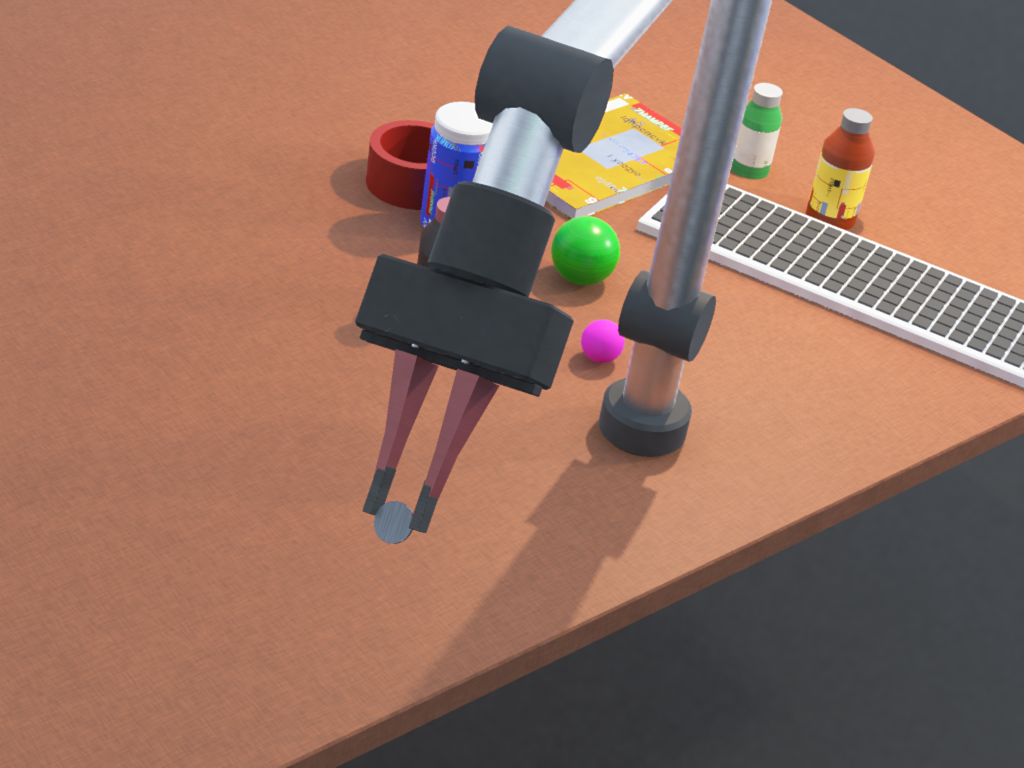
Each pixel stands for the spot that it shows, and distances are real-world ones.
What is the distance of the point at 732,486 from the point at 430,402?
27.4 centimetres

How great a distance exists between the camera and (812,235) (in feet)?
6.575

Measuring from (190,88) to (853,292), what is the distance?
0.743 m

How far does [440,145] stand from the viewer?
1876 mm

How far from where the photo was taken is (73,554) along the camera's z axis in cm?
150.9

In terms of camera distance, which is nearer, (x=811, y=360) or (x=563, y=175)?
(x=811, y=360)

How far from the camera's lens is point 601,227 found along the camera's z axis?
1.871 meters

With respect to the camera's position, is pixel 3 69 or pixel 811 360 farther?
pixel 3 69

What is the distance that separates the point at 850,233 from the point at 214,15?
77.7cm

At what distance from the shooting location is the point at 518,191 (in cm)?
115.3

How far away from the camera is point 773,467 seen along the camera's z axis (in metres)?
1.714

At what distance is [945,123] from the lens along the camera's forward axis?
2279 mm

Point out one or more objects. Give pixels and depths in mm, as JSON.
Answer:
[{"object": "ball", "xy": [602, 341], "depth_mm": 1778}, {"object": "coin", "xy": [393, 522], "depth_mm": 1163}]

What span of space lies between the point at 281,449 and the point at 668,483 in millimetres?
331

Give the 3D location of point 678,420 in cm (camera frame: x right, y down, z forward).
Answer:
(14.4, 3.2, 169.1)

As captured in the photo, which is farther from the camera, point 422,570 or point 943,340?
point 943,340

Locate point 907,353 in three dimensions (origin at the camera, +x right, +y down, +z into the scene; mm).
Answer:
(381, -29, 1885)

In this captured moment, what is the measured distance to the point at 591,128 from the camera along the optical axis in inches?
46.59
